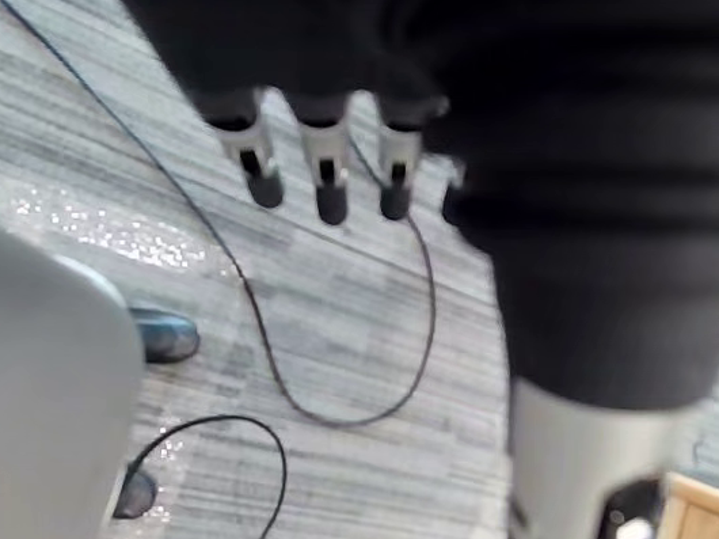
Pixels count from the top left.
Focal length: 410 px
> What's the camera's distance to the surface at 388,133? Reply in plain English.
Looking through the camera, the surface at 388,133 is about 5.5 in away.
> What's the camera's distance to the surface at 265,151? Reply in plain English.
Looking through the camera, the surface at 265,151 is about 6.0 in away.
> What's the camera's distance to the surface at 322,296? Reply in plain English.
Looking through the camera, the surface at 322,296 is about 24.3 in away.
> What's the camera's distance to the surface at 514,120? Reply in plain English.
Looking through the camera, the surface at 514,120 is about 2.1 in away.
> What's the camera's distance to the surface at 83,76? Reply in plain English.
Looking through the camera, the surface at 83,76 is about 20.8 in away.
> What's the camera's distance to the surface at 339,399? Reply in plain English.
Looking through the camera, the surface at 339,399 is about 24.4 in away.
